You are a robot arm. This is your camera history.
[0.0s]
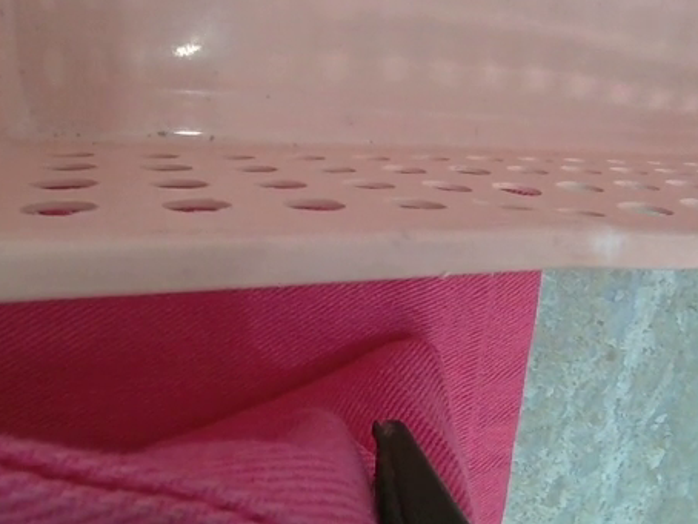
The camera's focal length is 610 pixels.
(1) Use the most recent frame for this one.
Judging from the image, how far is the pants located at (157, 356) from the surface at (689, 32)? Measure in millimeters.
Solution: 183 millimetres.
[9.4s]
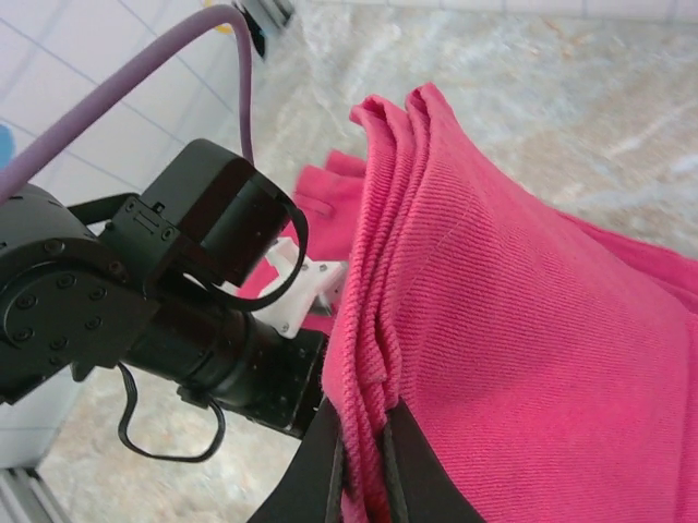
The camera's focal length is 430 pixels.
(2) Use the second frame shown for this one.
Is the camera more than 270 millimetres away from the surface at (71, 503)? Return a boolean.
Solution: True
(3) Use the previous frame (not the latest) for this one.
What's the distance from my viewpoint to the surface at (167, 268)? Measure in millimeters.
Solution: 59 millimetres.
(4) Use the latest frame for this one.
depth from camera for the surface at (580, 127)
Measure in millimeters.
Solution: 375 millimetres.
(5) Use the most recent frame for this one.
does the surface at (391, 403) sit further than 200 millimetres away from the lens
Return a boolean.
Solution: False
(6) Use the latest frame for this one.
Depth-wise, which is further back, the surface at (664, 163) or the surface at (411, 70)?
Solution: The surface at (411, 70).
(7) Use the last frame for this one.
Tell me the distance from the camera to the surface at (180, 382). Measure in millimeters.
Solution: 243 millimetres.
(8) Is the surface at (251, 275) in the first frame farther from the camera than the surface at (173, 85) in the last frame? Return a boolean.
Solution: False
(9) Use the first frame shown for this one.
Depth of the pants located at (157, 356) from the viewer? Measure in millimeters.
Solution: 141 millimetres.
